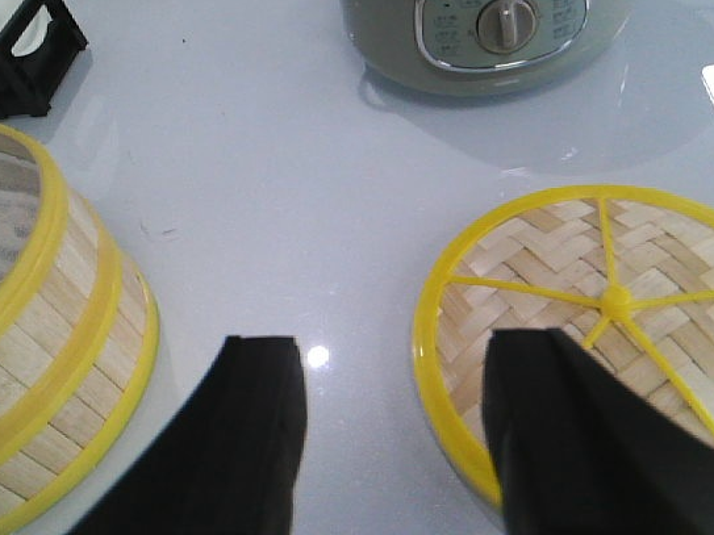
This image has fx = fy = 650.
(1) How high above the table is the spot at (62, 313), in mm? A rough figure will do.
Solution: It's 89 millimeters up.
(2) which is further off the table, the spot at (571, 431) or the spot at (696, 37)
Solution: The spot at (571, 431) is higher.
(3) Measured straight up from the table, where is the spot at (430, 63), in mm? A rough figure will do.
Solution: It's 56 millimeters up.
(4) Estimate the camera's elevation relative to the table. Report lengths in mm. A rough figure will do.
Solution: The camera is at 348 millimeters.
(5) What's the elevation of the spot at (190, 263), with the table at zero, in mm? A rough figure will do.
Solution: Its height is 0 millimeters.
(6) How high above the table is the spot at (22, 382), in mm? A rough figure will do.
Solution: It's 82 millimeters up.
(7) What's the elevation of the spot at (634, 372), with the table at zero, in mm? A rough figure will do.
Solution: Its height is 38 millimeters.
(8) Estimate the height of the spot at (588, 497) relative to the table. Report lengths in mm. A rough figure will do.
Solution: Its height is 268 millimeters.
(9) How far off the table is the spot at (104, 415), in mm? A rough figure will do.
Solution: It's 22 millimeters up.
